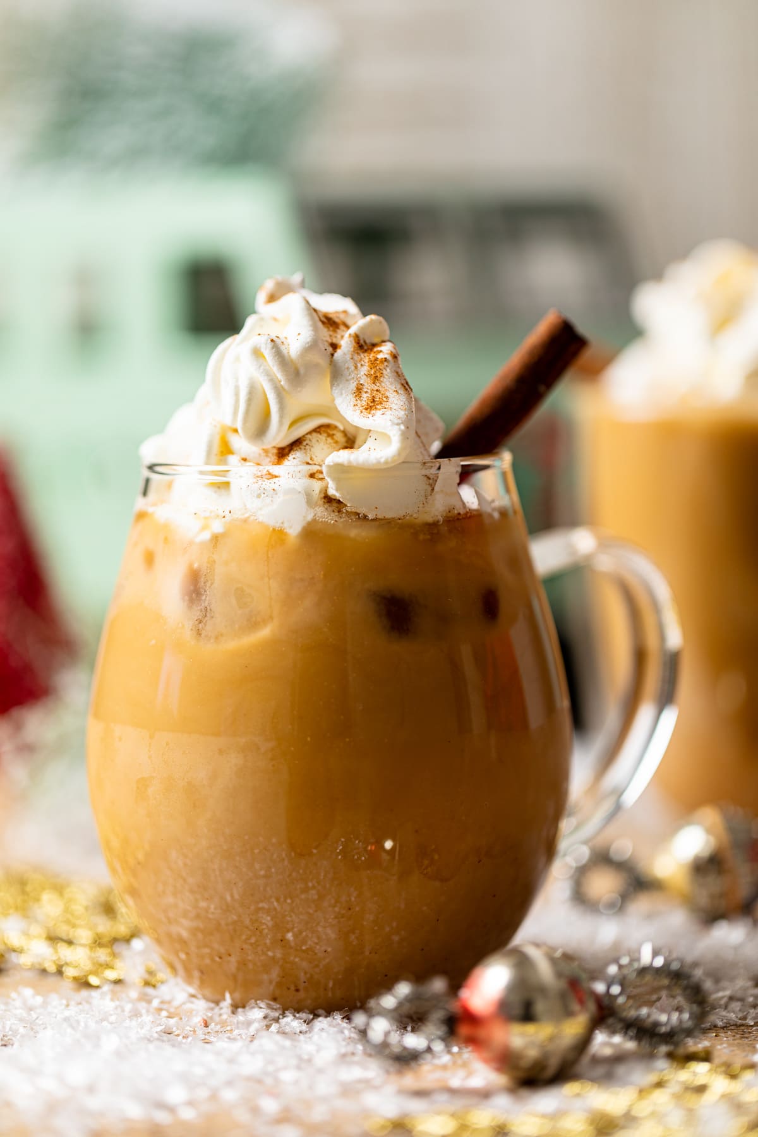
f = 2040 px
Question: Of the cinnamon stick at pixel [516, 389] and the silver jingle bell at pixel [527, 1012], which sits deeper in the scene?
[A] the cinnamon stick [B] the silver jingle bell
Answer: A

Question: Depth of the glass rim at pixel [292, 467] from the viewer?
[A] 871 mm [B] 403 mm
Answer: B

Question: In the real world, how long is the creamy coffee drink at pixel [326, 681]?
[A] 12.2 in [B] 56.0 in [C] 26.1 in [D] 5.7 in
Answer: D

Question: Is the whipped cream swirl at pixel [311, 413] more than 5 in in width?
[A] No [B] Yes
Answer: A

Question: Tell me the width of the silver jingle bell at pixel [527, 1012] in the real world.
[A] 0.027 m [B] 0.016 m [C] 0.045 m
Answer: A

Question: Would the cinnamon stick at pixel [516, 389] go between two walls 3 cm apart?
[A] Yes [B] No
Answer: A

